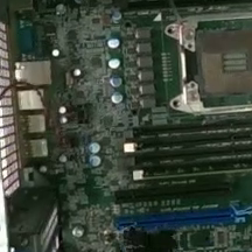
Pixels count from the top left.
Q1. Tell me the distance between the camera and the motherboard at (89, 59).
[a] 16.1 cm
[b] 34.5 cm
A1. b

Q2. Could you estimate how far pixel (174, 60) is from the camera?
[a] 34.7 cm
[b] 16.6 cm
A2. a

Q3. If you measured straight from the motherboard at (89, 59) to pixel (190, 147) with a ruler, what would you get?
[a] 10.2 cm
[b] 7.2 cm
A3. a

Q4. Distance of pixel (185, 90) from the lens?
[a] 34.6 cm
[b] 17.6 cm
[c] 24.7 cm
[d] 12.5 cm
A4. a

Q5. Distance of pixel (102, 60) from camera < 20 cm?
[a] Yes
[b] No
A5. b

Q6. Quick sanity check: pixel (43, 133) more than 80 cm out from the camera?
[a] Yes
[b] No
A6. b

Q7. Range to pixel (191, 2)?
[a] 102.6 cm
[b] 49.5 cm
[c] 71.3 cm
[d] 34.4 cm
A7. d

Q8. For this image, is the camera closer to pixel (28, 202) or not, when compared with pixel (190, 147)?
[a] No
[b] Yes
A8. b

